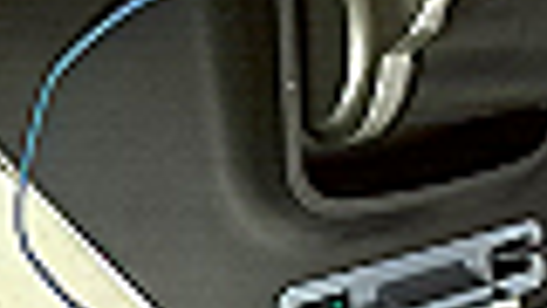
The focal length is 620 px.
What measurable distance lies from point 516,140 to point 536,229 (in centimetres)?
8.0

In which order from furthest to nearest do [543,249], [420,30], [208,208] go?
[543,249]
[208,208]
[420,30]

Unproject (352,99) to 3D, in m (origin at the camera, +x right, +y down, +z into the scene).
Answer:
(0.039, -0.028, 0.318)

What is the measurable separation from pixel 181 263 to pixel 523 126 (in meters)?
0.265

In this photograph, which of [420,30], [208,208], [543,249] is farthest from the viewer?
[543,249]

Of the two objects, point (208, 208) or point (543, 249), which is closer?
point (208, 208)

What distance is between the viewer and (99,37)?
32.9 centimetres

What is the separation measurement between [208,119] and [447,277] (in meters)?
0.213

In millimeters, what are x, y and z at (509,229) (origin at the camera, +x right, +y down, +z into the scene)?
(175, 56, 477)

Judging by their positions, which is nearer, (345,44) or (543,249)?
(345,44)

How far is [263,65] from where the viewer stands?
34.7 cm

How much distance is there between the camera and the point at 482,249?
46.6 centimetres

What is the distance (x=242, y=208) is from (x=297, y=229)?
0.126 ft

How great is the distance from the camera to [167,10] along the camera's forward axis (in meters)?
0.339

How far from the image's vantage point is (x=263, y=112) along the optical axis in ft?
1.165

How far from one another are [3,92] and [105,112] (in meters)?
0.054

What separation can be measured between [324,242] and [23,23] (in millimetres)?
221

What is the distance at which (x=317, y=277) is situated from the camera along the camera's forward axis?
0.404 m

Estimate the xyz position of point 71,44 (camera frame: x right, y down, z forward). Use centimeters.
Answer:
(-10.7, -5.8, 32.3)

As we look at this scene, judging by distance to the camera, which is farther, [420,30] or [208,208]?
[208,208]

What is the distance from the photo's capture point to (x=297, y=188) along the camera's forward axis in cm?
36.0

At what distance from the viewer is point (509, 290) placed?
1.581 feet

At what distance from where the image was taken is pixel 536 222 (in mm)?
489
